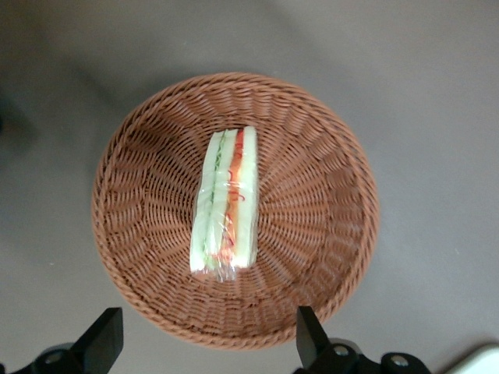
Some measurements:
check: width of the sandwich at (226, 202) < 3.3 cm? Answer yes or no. No
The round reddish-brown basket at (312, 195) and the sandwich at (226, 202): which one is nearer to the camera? The sandwich
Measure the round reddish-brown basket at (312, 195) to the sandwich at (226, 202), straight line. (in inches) Approx. 4.6 in
